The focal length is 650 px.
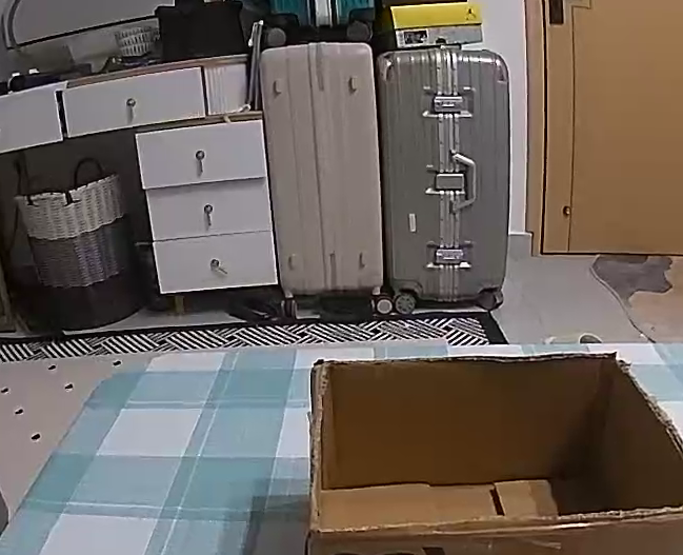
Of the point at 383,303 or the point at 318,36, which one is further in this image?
the point at 383,303

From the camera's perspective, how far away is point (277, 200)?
1.767 m

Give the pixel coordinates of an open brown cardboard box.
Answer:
(514, 515)

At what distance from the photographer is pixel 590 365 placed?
0.392 meters

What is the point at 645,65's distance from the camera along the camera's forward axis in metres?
2.112

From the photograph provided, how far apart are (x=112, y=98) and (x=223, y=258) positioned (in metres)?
0.556

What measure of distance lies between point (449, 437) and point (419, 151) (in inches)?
54.02

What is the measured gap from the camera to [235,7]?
1.671 m

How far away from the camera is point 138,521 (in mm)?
412

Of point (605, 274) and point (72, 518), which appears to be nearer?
point (72, 518)

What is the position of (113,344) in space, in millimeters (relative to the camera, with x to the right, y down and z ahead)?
(-645, 177, 1750)

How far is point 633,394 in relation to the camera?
1.182 ft

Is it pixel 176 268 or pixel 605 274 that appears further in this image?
pixel 605 274

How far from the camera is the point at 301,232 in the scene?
70.69 inches

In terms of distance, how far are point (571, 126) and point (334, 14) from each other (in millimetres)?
1007

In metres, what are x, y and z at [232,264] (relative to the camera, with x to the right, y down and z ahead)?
(-0.310, -0.040, 1.835)

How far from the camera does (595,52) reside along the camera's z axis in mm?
2102

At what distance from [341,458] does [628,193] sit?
2195 mm
